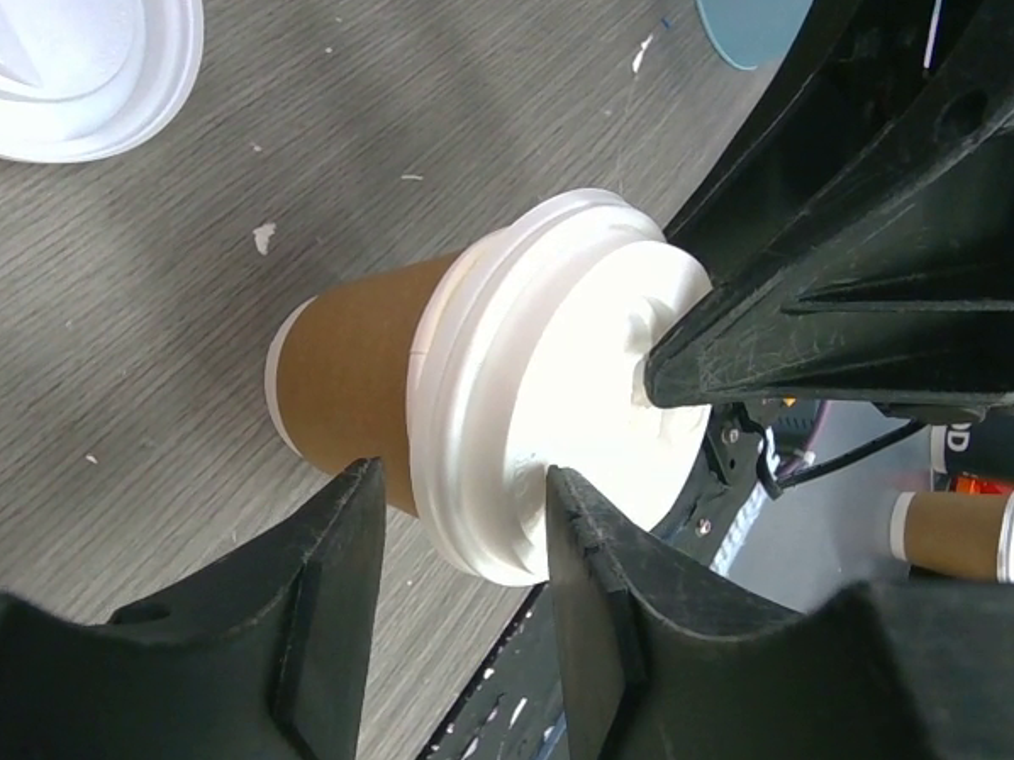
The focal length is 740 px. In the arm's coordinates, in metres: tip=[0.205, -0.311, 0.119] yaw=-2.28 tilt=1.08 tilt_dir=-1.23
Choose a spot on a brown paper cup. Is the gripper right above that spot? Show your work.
Brown paper cup: at (351, 372)
Spot straight below the gripper: (462, 475)
Error right in the image ≈ 0.002 m
Error up in the image ≈ 0.022 m
Image right, in the arm's axes = (cos(yaw), sin(yaw)) = (cos(-2.28), sin(-2.28)) = (-0.651, -0.759)
Image up, in the arm's axes = (-sin(yaw), cos(yaw)) = (0.759, -0.651)
Move = error right × image right + error up × image up = 0.002 × (-0.651, -0.759) + 0.022 × (0.759, -0.651) = (0.015, -0.016) m
Goal = tip + move = (0.205, -0.311) + (0.015, -0.016) = (0.220, -0.327) m
Distance to move = √(0.015² + (-0.016)²) = 0.022 m
Lined up (within 0.02 m)? 0.022 ≥ 0.02, so no
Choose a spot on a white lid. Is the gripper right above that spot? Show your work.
White lid: at (553, 385)
Spot straight below the gripper: (462, 475)
Error right in the image ≈ 0.008 m
Error up in the image ≈ 0.019 m
Image right, in the arm's axes = (cos(yaw), sin(yaw)) = (cos(-2.28), sin(-2.28)) = (-0.651, -0.759)
Image up, in the arm's axes = (-sin(yaw), cos(yaw)) = (0.759, -0.651)
Move = error right × image right + error up × image up = 0.008 × (-0.651, -0.759) + 0.019 × (0.759, -0.651) = (0.009, -0.018) m
Goal = tip + move = (0.205, -0.311) + (0.009, -0.018) = (0.214, -0.329) m
Distance to move = √(0.009² + (-0.018)²) = 0.02012 m
Lined up (within 0.02 m)? 0.02012 ≥ 0.02, so no
